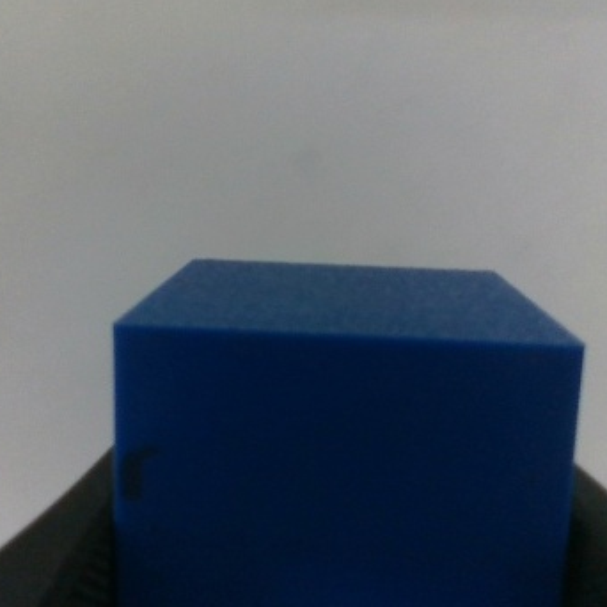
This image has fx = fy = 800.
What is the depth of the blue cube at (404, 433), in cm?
9.4
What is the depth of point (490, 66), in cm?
25.3
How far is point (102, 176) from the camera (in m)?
0.252
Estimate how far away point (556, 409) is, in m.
0.093
